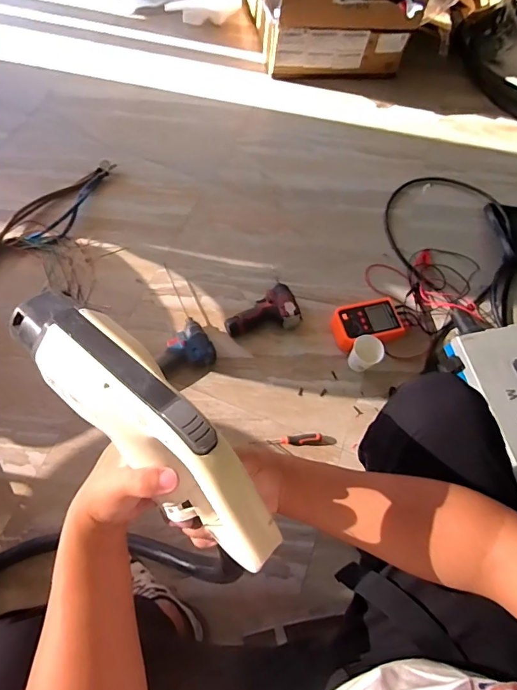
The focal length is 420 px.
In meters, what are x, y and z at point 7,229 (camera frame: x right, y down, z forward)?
(-0.692, -0.317, 1.159)

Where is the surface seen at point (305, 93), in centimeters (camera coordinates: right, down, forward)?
(17.4, -93.0, 157.2)

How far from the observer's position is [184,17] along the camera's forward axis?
5.285 ft

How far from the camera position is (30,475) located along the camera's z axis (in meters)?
0.900

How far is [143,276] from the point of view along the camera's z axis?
1137 mm

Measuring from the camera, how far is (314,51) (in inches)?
58.97

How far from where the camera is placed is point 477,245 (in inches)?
50.04

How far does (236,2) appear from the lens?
1742mm

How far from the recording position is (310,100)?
5.192ft

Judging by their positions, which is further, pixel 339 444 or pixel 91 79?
pixel 91 79

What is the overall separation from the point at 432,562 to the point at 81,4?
2.248 metres

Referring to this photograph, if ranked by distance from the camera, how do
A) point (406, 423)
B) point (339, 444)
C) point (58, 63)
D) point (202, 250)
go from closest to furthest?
point (406, 423) < point (339, 444) < point (202, 250) < point (58, 63)

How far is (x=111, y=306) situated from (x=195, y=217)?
373 millimetres

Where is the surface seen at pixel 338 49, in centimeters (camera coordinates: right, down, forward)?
(28.4, -105.0, 151.2)

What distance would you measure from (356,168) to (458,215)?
1.186 ft

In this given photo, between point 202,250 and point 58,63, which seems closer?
point 202,250

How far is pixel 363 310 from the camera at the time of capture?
3.632ft

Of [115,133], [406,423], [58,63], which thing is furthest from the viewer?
[58,63]

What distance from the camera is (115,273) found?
1132 mm

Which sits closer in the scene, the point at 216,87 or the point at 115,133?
the point at 115,133

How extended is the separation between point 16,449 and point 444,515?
88.8cm

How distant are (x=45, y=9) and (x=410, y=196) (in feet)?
5.439

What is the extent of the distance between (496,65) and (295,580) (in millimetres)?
2338
